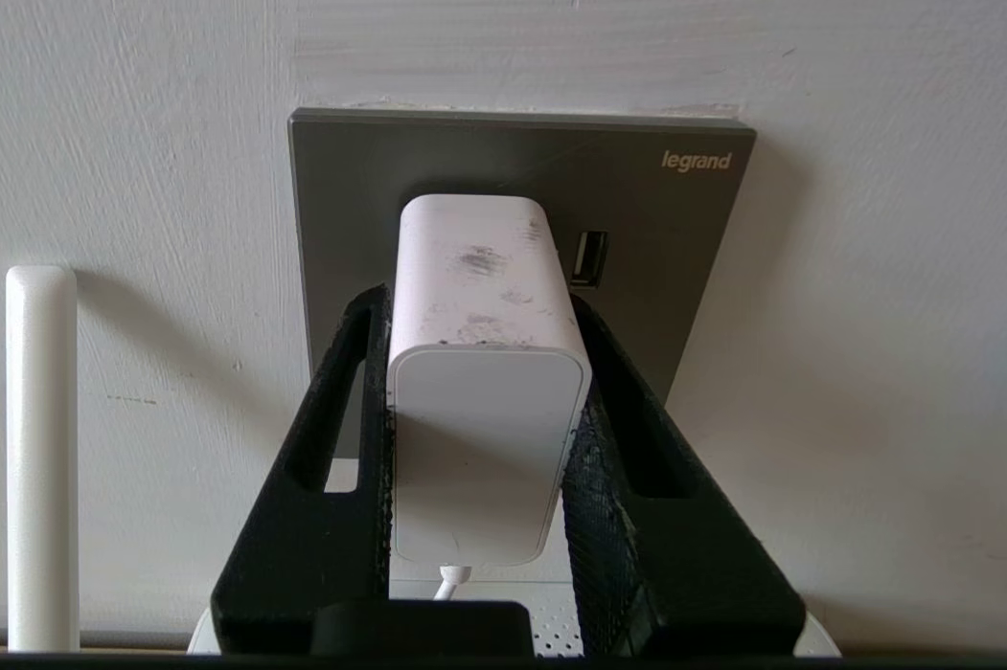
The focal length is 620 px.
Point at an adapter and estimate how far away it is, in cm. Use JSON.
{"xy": [485, 363], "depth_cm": 9.2}
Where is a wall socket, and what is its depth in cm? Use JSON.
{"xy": [663, 231], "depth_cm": 12.6}
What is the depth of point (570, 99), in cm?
12.0
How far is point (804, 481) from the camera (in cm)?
18.1
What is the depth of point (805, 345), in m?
0.15
